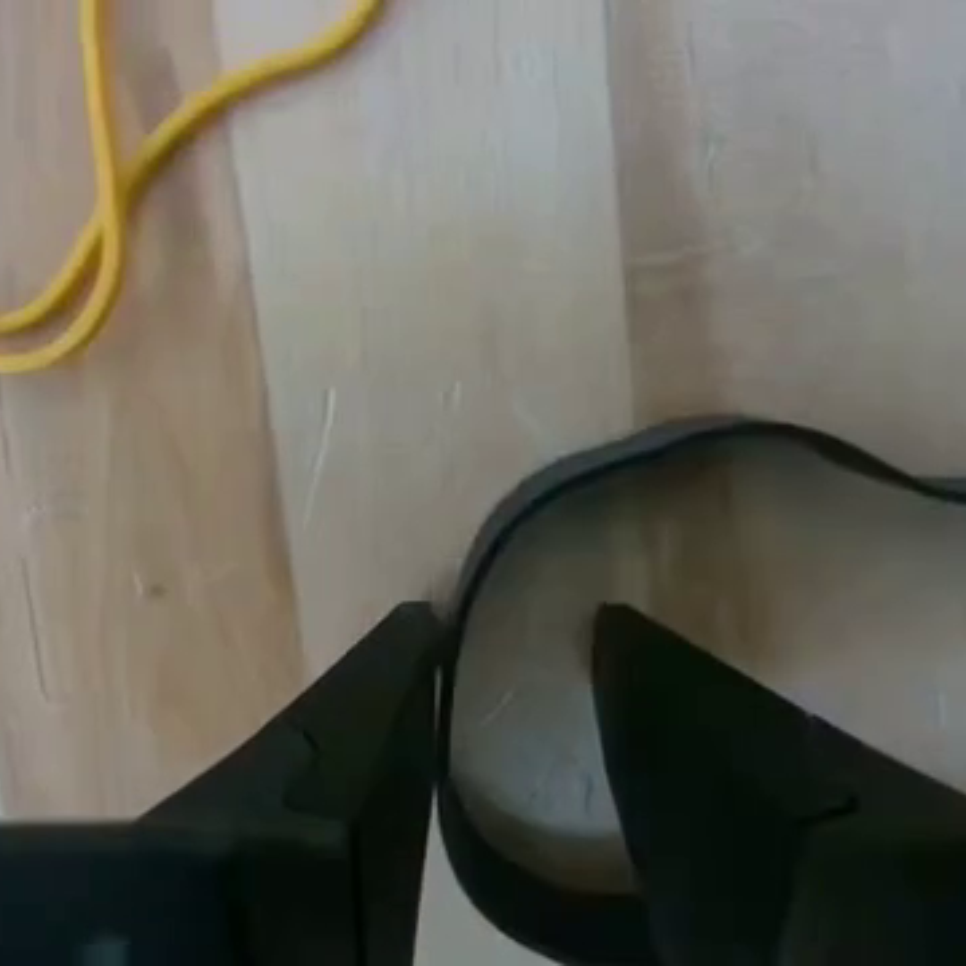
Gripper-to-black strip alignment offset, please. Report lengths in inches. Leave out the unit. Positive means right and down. [+0.3, +1.4]
